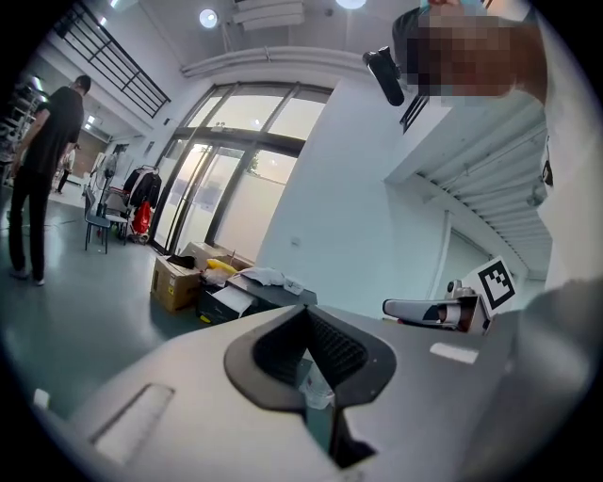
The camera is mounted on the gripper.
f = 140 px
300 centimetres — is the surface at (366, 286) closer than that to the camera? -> Yes
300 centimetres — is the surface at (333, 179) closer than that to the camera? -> Yes
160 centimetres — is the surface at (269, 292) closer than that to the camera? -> Yes
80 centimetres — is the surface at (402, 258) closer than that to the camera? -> No
